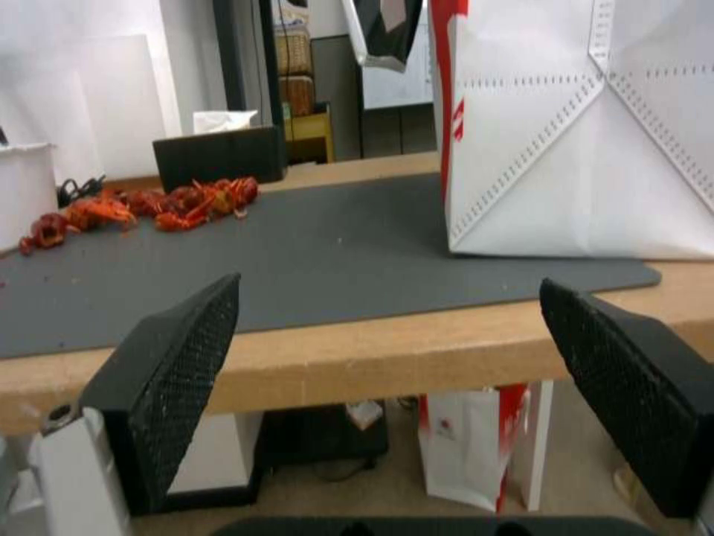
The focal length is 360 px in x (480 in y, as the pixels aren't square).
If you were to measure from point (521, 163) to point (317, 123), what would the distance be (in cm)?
220.4

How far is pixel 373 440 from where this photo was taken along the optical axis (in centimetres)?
117.0

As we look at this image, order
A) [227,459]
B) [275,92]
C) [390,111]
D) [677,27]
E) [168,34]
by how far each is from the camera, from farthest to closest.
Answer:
[390,111] > [275,92] > [227,459] > [168,34] > [677,27]

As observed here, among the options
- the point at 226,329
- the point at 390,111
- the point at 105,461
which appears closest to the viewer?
the point at 105,461

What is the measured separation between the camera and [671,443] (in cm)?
7.3

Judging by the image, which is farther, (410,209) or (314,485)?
(314,485)

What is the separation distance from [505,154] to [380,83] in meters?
2.263

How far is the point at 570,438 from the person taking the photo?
1160 millimetres

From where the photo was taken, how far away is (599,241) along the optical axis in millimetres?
264

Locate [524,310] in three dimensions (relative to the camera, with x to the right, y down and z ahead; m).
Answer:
(0.103, 0.017, 0.221)

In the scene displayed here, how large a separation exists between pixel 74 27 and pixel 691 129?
102.2cm

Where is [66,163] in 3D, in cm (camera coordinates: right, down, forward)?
(-67.4, -19.0, 82.5)

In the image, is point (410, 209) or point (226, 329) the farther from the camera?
point (410, 209)

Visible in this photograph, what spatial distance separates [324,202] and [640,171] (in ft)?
1.159

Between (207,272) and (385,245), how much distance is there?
16.3cm

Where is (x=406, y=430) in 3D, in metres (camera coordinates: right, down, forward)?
(0.172, 0.418, 1.268)

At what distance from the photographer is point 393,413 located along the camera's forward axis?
4.395 feet

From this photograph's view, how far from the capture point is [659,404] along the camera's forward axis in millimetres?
75

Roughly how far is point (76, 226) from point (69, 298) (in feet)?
0.818

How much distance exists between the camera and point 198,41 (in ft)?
2.997

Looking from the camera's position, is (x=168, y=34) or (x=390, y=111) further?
(x=390, y=111)

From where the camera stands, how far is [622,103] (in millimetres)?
241

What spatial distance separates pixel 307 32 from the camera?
240.8 cm
